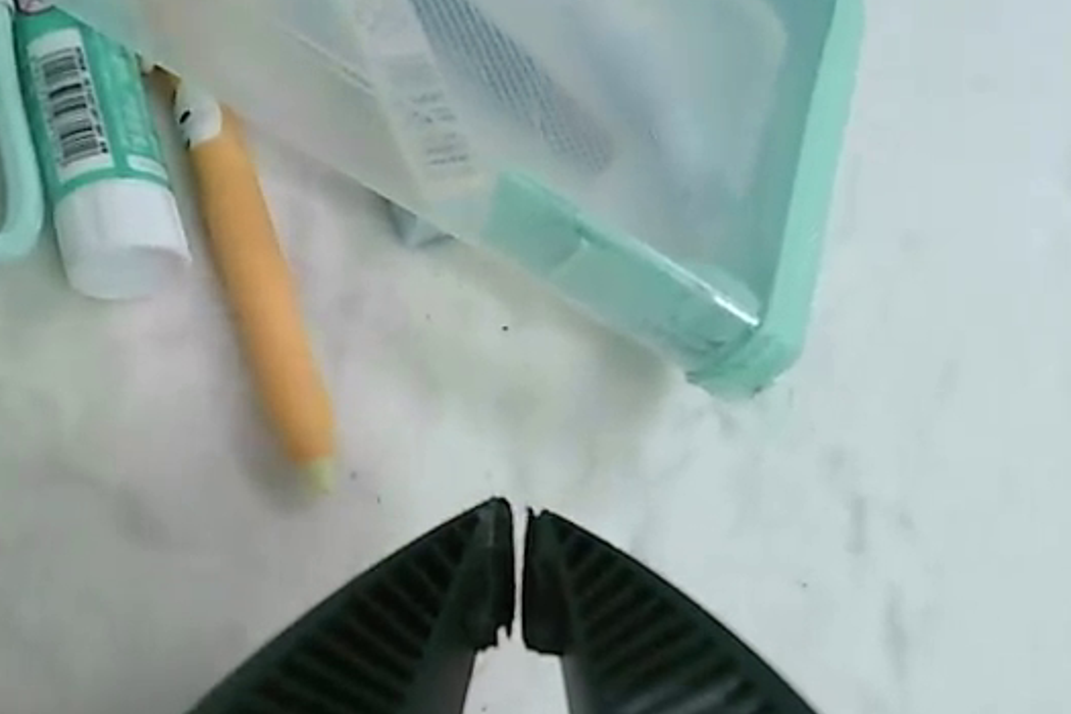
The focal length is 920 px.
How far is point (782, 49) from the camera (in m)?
0.21
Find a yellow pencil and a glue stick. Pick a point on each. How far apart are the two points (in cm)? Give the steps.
Yellow pencil: at (260, 300), depth ≈ 16.0 cm
Glue stick: at (84, 137), depth ≈ 14.8 cm
Difference in the image plane ≈ 3.5 cm
Depth difference = 16.0 − 14.8 = 1.2 cm
Total distance = √(difference in the image plane² + depth difference²) = √(3.5² + 1.2²) = 3.7 cm
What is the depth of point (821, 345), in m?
0.21
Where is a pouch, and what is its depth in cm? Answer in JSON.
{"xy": [817, 129], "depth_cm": 18.6}
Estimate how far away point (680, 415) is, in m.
0.19
